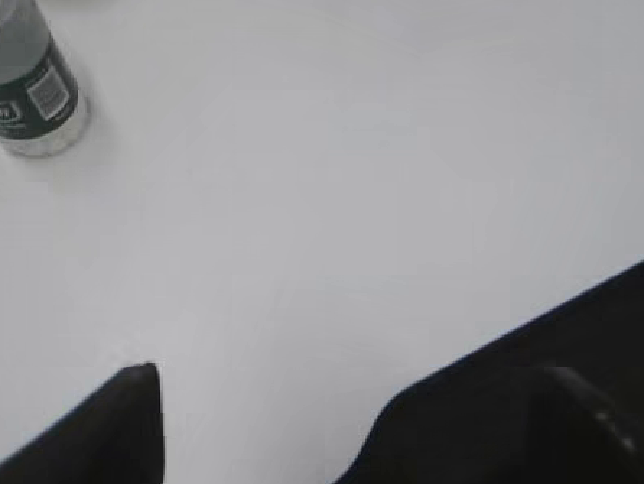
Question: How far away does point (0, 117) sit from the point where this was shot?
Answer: 38.6 centimeters

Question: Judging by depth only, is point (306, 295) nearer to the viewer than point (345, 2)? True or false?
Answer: True

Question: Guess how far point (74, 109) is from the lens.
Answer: 42.7 centimeters

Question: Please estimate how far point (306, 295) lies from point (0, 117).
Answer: 19.4 centimeters

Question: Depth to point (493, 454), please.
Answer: 99.9 centimeters

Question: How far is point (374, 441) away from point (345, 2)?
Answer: 30.0 centimeters

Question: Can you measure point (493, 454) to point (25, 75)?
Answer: 83.3 centimeters

